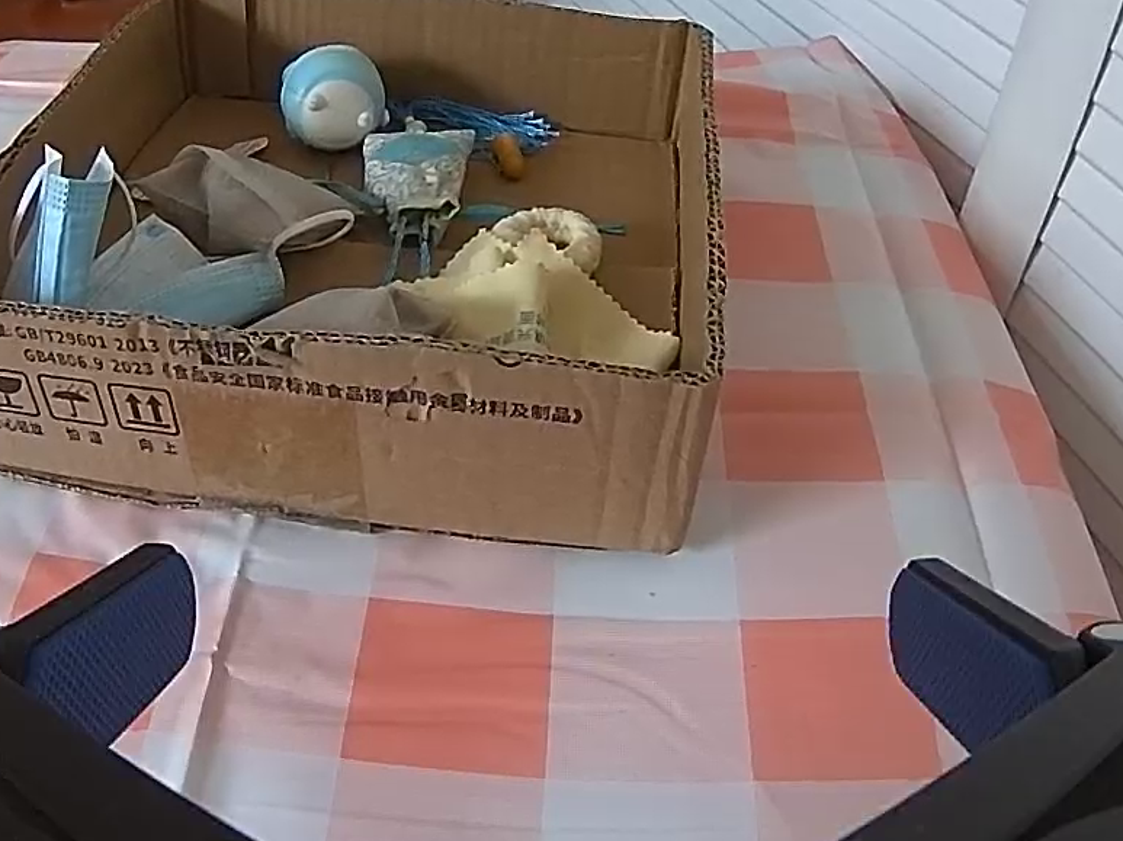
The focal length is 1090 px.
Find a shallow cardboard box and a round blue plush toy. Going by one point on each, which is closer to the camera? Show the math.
Shallow cardboard box: pixel (323, 442), depth: about 30.9 cm
Round blue plush toy: pixel (330, 93), depth: about 45.2 cm
Compare the depths: 30.9 < 45.2
Answer: shallow cardboard box
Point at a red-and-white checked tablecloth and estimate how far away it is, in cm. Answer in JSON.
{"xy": [552, 667], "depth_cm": 30.4}
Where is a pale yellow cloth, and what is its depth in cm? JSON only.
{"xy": [539, 282], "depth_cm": 36.9}
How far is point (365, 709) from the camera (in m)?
0.288
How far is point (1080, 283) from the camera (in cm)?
45.4
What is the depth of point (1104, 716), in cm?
7.3
